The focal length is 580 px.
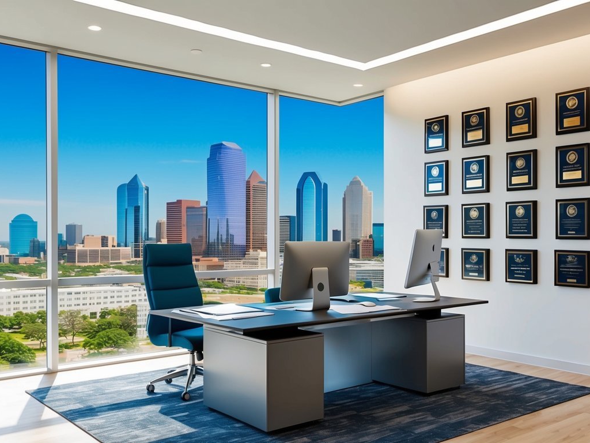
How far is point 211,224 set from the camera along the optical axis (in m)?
6.67

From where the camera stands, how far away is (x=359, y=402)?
13.8ft

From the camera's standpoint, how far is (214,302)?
6529 mm

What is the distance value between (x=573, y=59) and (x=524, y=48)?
439mm

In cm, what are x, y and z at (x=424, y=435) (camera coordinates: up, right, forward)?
(-131, 79, 352)

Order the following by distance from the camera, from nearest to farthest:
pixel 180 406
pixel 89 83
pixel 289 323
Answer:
pixel 289 323 → pixel 180 406 → pixel 89 83

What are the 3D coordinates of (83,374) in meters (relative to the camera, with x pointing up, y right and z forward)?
(-1.38, -1.92, 5.26)

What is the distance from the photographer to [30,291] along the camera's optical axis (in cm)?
531

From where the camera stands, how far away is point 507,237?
5658 mm

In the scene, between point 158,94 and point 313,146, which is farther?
point 313,146

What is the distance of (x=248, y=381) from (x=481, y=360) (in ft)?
9.74

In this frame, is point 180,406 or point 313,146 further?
point 313,146

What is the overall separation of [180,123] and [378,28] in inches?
104

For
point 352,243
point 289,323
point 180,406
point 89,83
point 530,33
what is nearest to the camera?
point 289,323

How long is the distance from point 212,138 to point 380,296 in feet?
9.51

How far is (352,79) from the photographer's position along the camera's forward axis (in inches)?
252

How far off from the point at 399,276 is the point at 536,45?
2873mm

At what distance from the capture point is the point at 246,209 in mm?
6984

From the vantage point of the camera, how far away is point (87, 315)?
5.69 metres

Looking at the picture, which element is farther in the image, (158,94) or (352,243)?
(352,243)

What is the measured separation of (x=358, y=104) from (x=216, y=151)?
2.07 meters

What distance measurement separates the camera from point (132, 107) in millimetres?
6144

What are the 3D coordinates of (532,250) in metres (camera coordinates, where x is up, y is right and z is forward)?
(-0.27, 2.24, 5.45)
